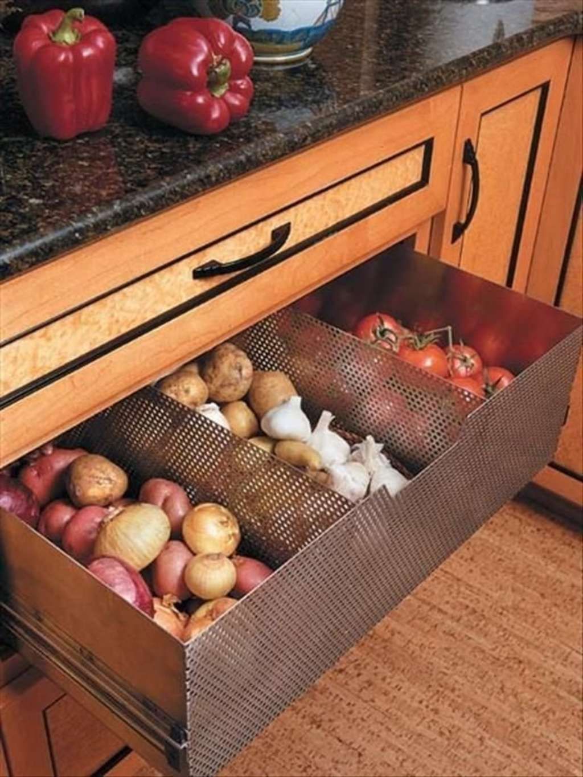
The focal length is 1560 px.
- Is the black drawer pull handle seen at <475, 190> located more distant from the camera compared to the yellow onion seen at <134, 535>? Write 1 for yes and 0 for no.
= 1
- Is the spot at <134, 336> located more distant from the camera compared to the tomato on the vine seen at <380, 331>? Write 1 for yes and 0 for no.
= 0
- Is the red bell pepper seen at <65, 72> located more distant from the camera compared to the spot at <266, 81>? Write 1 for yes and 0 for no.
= 0
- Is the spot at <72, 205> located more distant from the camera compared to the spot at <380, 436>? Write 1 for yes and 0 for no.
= 0
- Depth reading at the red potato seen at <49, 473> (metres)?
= 1.68
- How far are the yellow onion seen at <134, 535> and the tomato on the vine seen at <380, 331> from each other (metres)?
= 0.49
